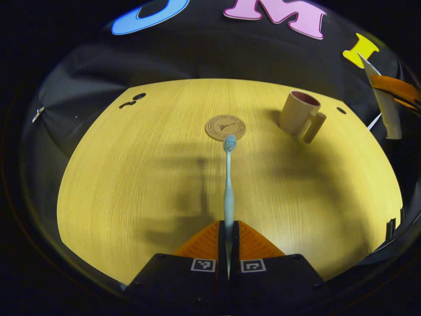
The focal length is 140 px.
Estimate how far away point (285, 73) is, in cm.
43.4
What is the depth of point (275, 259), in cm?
6.3
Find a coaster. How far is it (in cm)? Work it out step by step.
Pixel: (225, 127)
Opposite edges: (205, 130), (245, 124)
Apparent span = √((245 − 205)² + (130 − 124)²) = 40 px
Physical span ≈ 9.2 cm
Depth = focal length × physical span / apparent span = 140 × 9.2 / 40 = 32.2 cm
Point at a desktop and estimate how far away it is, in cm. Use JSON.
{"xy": [134, 176], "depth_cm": 21.8}
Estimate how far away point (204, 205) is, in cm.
20.2
